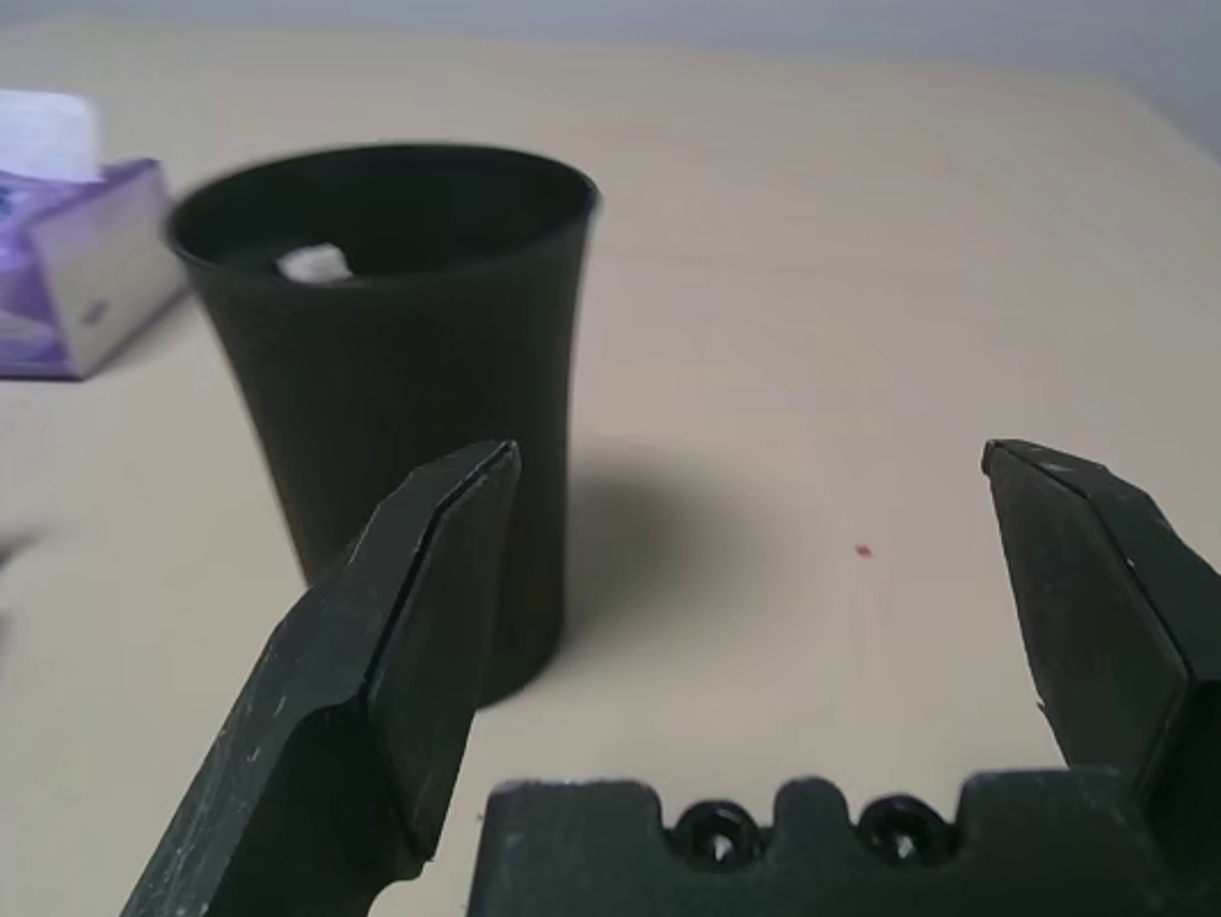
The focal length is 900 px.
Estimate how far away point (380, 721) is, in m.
0.077
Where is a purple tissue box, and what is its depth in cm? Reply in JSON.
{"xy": [53, 270], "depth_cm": 31.9}
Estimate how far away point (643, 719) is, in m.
0.209
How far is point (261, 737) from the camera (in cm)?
7.1
